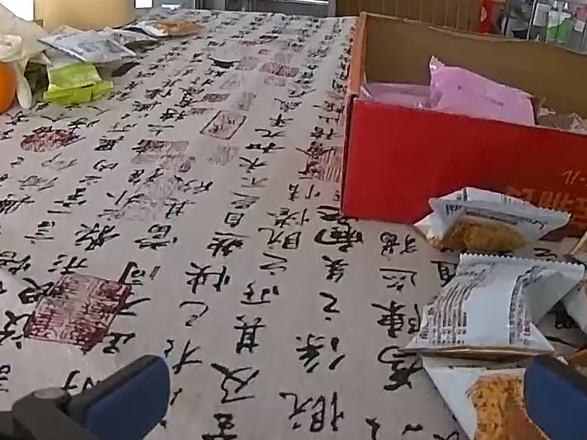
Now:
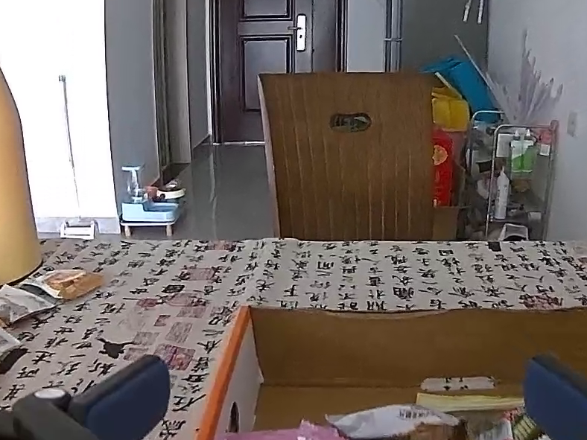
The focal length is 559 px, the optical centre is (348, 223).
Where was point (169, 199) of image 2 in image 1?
hidden
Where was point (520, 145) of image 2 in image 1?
[557, 16]
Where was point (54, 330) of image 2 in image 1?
[162, 53]
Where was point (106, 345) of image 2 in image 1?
[215, 62]
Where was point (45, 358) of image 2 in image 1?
[158, 67]
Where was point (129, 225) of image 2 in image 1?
hidden
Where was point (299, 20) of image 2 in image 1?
out of view
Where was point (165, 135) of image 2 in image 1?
out of view
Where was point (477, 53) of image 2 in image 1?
out of view
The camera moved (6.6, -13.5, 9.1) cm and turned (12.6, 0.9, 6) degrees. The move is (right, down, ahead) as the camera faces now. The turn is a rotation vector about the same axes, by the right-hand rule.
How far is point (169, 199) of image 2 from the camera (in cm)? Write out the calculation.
Match in image 1: hidden, so can't triangulate
Estimated depth: about 285.4 cm
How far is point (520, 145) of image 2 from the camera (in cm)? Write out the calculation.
Match in image 1: (557, 16)
Lens distortion: too large to triangulate
Estimated depth: about 194.8 cm
